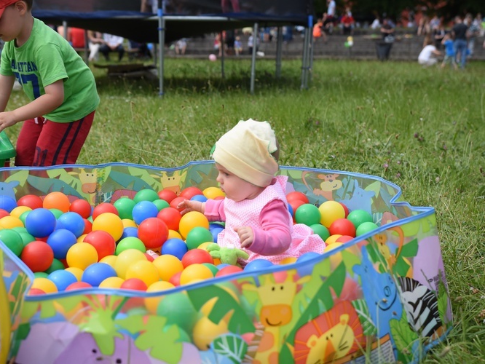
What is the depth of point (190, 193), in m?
2.91
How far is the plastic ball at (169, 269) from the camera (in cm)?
209.0
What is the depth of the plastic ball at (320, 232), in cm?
252.3
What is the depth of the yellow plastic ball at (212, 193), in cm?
289.3
